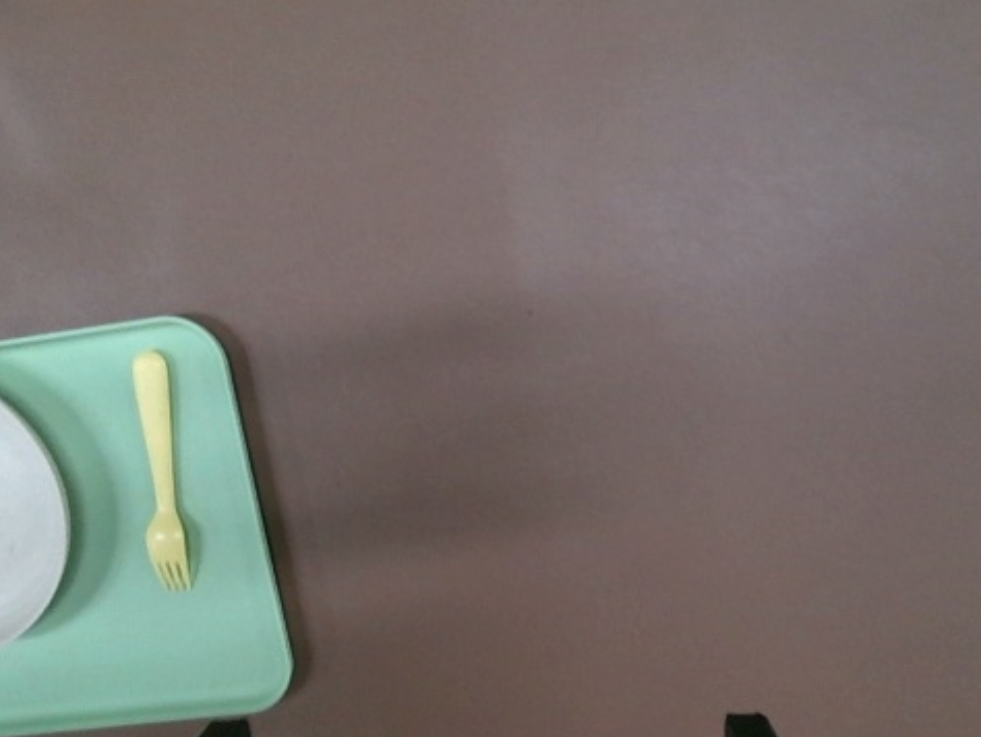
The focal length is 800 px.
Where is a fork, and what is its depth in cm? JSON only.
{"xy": [168, 551], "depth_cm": 52.1}
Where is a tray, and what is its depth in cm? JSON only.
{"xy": [127, 651], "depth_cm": 54.0}
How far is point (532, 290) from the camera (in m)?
0.48
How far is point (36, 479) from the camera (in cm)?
51.9
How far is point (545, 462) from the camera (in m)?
0.50
